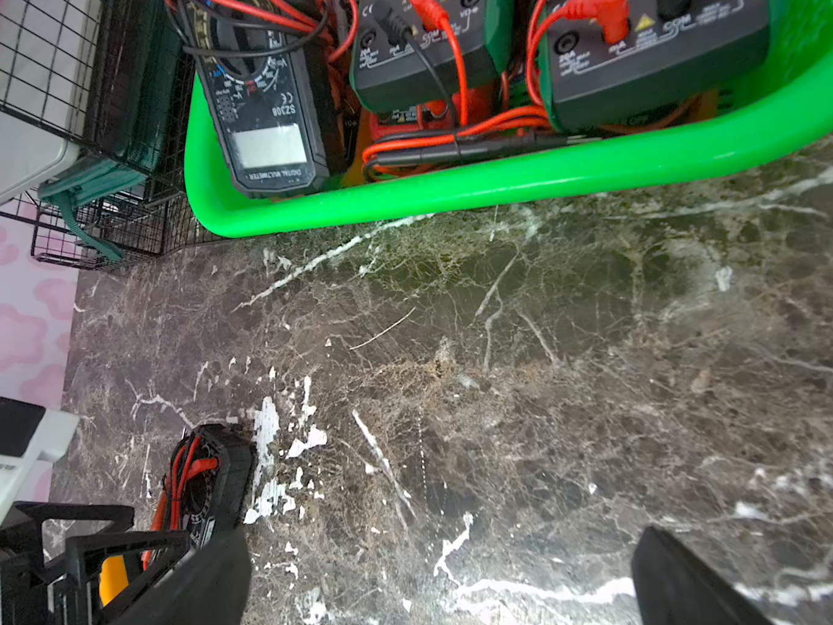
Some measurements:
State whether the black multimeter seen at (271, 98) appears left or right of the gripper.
left
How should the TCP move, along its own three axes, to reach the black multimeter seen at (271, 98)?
3.4 in to the left, 3.5 in up, 6.7 in forward
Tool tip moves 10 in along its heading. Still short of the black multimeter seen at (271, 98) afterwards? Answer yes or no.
No
